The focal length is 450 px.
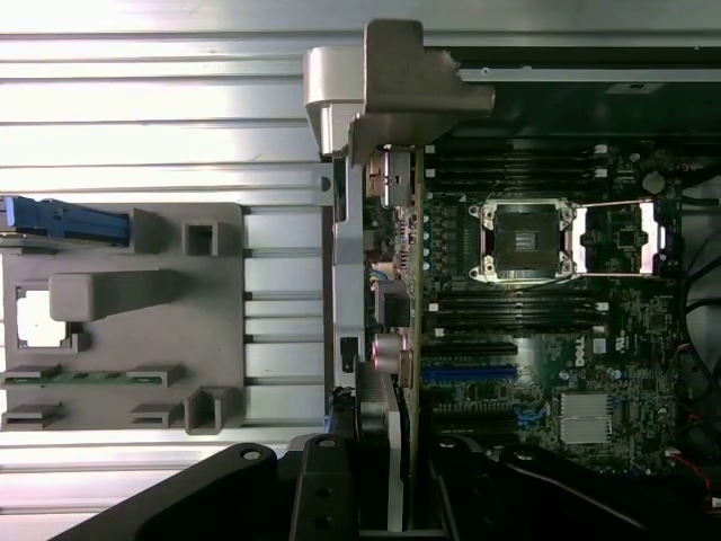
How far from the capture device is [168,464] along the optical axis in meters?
0.414

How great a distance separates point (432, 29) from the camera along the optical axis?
40.2 centimetres

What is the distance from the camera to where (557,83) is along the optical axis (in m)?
0.247

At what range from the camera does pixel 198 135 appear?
405 millimetres

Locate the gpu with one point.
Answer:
(414, 283)

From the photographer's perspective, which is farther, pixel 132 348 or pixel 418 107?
pixel 132 348

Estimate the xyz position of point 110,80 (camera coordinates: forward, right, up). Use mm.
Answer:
(404, -229, 180)

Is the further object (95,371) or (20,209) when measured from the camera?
(95,371)

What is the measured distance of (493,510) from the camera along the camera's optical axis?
7.9 cm

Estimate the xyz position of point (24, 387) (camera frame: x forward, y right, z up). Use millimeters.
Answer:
(401, -306, -102)

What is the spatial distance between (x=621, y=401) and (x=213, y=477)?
41.4 centimetres

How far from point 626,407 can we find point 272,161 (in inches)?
15.46

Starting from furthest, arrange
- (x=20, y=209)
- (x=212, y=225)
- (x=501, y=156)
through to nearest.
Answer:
(x=501, y=156) > (x=212, y=225) > (x=20, y=209)

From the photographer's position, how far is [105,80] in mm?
404

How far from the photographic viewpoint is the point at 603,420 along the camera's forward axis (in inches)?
15.50

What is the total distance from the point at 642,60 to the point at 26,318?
497 mm

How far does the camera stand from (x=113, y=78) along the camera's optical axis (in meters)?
0.404

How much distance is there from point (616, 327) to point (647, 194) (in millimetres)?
121
